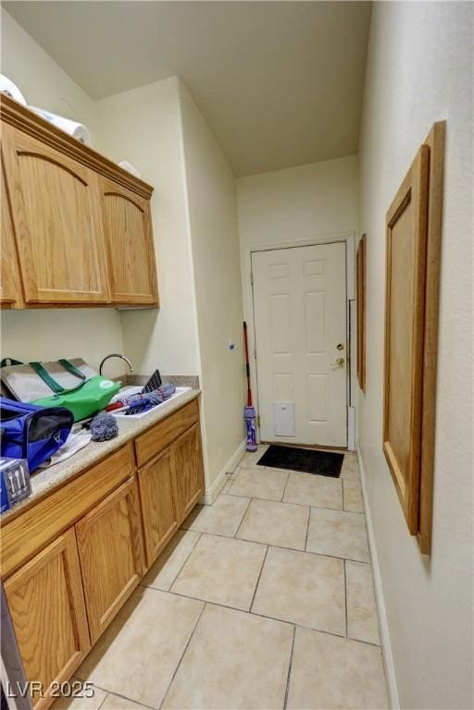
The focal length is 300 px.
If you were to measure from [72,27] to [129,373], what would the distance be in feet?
6.50

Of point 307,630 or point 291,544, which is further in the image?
point 291,544

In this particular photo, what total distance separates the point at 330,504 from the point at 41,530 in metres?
1.85

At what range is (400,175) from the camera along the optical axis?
3.16 feet

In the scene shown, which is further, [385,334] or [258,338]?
[258,338]

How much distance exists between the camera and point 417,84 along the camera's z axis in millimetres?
743

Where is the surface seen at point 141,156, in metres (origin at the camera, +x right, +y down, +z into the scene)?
(-0.65, -1.34, 2.06)

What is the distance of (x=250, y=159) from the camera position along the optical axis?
2.76m

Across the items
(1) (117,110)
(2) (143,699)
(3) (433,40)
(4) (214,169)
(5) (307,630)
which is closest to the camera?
(3) (433,40)

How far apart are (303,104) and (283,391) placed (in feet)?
7.83

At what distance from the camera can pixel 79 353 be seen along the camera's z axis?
189cm

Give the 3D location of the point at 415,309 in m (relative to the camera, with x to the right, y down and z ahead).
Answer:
(0.40, -0.10, 0.68)

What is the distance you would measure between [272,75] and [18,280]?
1944mm

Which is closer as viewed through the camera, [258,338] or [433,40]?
[433,40]

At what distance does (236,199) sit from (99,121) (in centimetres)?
135

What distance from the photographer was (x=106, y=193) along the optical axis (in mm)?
1693

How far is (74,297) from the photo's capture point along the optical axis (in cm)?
151

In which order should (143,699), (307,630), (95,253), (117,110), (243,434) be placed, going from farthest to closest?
(243,434) > (117,110) > (95,253) > (307,630) > (143,699)

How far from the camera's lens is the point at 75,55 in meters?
1.74

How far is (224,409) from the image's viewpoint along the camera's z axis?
2592 millimetres

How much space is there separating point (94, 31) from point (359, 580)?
3204 mm

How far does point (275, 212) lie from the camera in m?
2.97

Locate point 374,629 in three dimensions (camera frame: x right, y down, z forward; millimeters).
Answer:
(607, 1212, 1342)
